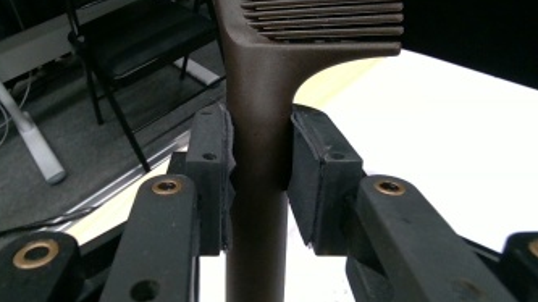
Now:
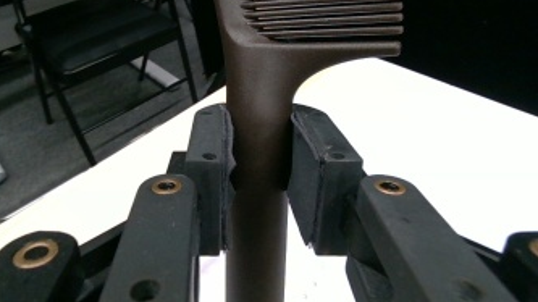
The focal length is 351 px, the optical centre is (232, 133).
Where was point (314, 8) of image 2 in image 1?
moved
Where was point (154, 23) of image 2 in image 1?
[194, 24]
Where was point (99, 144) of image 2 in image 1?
[147, 142]
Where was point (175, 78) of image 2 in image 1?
[215, 75]
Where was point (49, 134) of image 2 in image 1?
[100, 134]
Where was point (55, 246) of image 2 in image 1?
on the gripper
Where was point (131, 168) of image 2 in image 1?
hidden
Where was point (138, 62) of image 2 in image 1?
[179, 62]
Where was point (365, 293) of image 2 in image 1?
on the gripper
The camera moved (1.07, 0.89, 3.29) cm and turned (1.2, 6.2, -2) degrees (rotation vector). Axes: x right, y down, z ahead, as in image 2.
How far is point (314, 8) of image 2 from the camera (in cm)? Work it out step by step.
Same point in image 1: it moved, so can't triangulate
Depth ≈ 9.2 cm
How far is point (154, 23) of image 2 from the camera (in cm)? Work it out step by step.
Same point in image 1: (194, 24)
Lens distortion: small
Corrected for the turn = (194, 24) rotated by (-1.2, -6.2, 2) degrees = (159, 28)
Disparity in x = 159 - 154 = 5 px, too small to triangulate
Depth ≈ 107.4 cm
